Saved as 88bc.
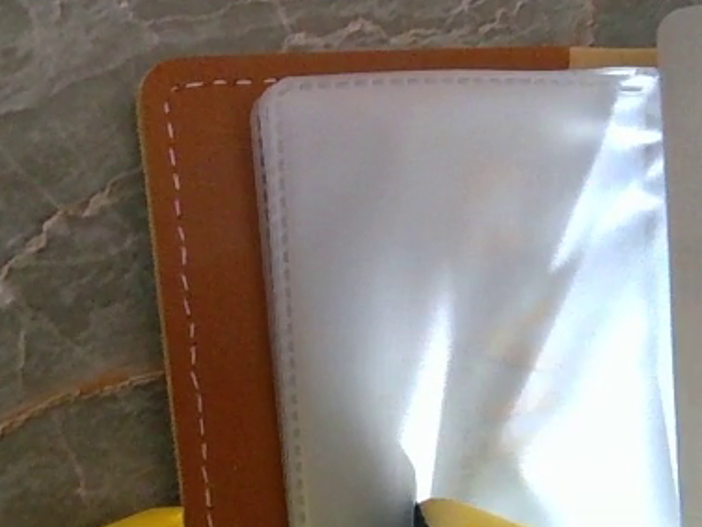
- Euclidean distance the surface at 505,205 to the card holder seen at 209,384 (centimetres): 4.4
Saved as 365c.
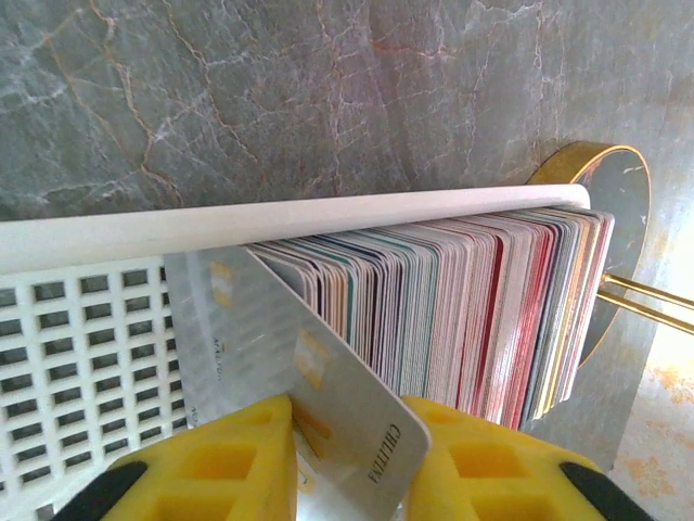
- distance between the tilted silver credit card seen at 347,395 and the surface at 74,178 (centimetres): 8.2
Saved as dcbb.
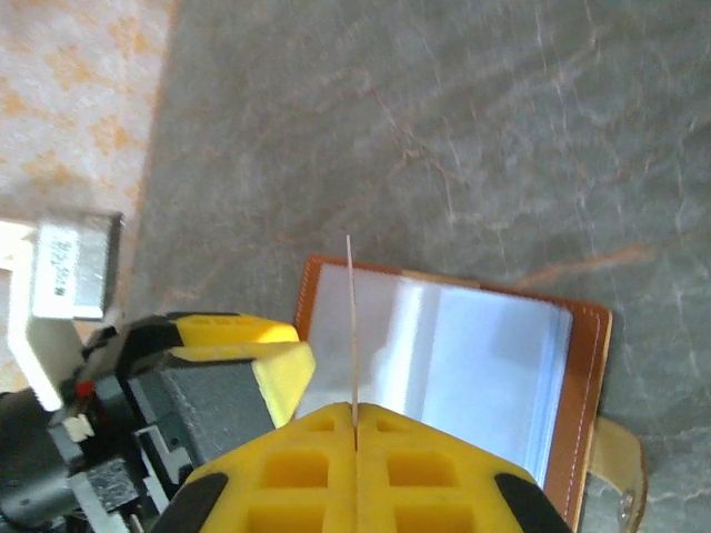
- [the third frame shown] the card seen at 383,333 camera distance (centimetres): 23.4
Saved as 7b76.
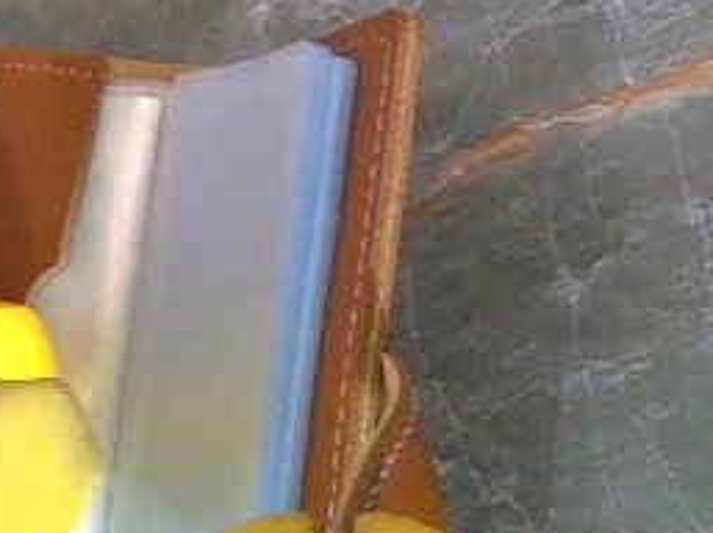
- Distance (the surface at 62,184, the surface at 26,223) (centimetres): 1.1
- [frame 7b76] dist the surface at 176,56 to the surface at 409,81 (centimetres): 8.9
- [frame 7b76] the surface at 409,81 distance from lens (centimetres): 13.2
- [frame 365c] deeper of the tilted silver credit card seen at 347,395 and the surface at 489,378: surface at 489,378
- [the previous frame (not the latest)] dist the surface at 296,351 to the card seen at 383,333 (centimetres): 5.4
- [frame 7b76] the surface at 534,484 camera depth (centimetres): 16.6
